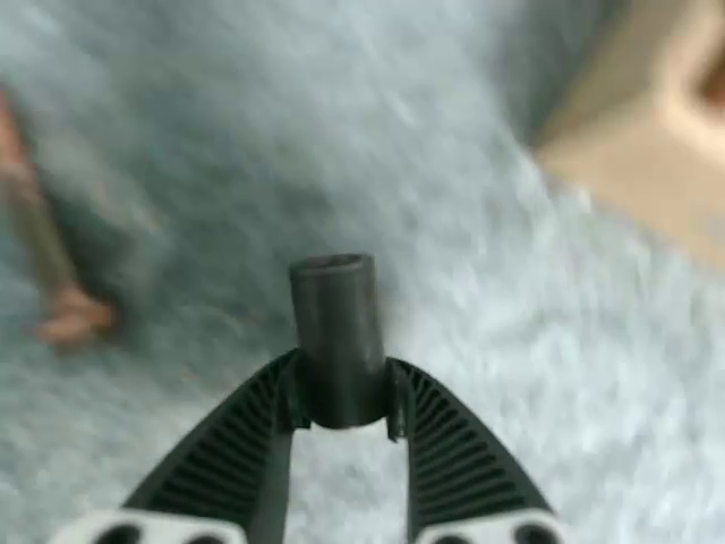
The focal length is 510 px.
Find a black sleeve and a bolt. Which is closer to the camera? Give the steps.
Black sleeve: pixel (334, 330), depth ≈ 10.4 cm
Bolt: pixel (44, 266), depth ≈ 12.6 cm
Comparison: 10.4 < 12.6
Closer to the camera: black sleeve
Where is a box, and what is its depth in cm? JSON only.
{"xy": [636, 135], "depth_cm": 9.5}
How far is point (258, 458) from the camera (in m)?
0.090
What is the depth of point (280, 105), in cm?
13.3
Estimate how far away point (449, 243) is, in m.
0.135
